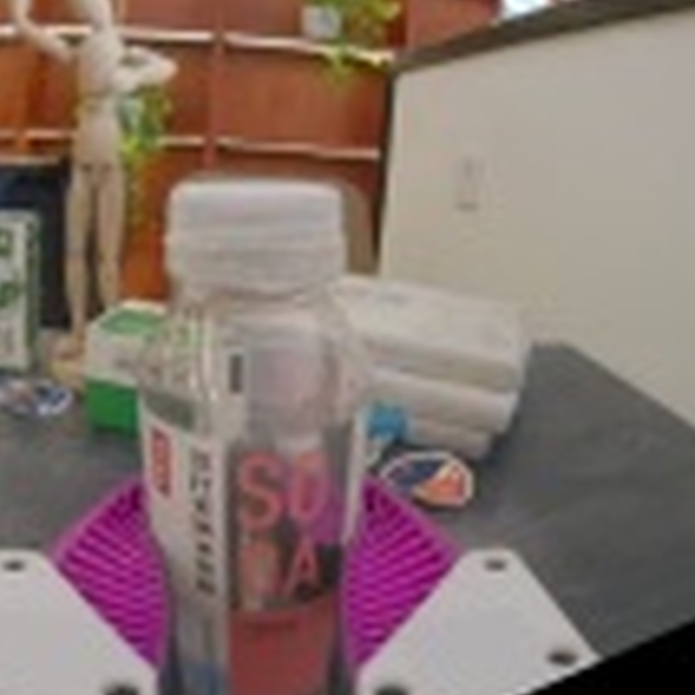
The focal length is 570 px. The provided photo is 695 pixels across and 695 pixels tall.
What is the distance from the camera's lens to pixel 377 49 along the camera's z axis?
2212 mm

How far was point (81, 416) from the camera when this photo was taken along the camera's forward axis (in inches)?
15.22

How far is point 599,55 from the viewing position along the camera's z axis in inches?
22.52

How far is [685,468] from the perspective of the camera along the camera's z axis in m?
0.396

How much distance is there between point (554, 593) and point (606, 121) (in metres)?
0.529

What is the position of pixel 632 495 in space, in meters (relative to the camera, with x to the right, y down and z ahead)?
(0.209, 0.115, 0.367)

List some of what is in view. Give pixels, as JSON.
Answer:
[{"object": "capped clear bottle", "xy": [252, 429]}]

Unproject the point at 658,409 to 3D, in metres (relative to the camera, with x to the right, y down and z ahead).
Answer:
(0.312, 0.075, 0.506)

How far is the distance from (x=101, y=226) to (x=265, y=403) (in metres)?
0.376

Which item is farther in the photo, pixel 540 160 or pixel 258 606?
pixel 540 160

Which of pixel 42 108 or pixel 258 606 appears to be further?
pixel 42 108

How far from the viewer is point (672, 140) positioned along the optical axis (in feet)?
1.586

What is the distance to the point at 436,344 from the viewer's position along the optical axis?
0.403 metres

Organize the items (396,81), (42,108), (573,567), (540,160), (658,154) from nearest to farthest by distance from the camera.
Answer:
(573,567) → (658,154) → (540,160) → (396,81) → (42,108)

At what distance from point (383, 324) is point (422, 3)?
2420mm

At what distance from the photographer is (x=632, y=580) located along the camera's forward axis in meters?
0.278

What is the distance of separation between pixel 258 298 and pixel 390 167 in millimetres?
1333

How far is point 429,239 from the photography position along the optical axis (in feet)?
3.717
